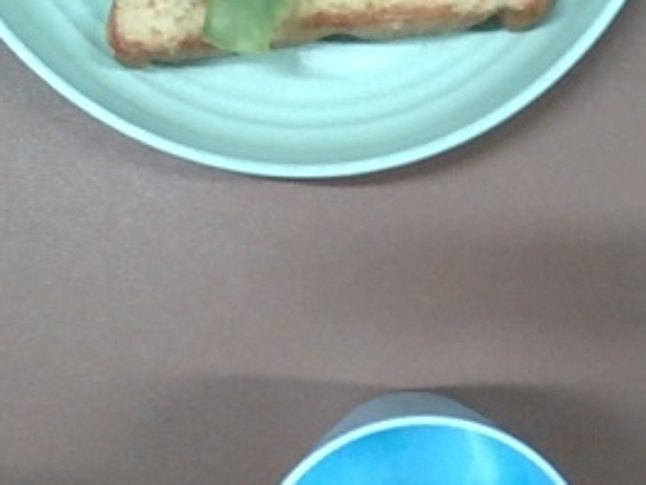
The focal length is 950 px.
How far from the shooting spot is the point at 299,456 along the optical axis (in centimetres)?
28.3

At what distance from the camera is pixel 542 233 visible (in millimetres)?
276

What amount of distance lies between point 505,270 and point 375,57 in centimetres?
7.1

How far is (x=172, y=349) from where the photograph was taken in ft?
0.931

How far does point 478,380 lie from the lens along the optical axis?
279 mm

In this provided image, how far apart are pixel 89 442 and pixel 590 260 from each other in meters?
0.159

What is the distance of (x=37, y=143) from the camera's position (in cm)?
28.4

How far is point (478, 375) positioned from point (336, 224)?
6.1cm

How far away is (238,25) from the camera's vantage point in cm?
24.4

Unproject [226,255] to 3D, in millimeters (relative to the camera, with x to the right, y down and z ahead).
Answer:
(-28, 4, 282)

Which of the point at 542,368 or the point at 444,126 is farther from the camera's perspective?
the point at 542,368

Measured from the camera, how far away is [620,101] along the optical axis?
27.4 centimetres

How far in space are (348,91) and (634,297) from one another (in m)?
0.103

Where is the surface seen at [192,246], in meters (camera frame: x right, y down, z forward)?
(-0.037, 0.002, 0.282)

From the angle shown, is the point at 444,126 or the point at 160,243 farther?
the point at 160,243

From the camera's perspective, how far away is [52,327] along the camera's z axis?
0.936ft

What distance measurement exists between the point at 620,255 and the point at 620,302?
0.045 ft

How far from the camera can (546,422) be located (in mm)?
278

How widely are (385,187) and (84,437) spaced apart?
11.6cm

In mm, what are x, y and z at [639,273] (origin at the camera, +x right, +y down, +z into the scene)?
(94, 9, 275)
